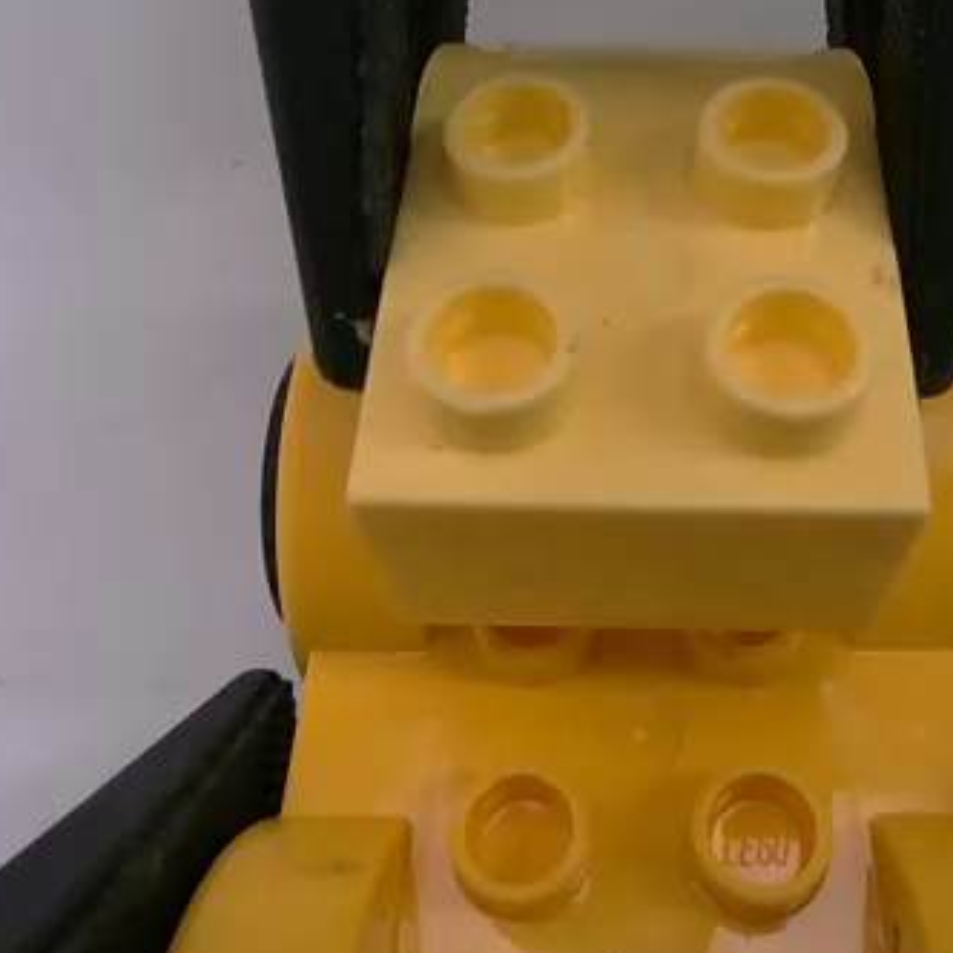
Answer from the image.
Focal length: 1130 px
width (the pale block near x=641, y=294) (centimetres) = 3.3
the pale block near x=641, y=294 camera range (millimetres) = 71
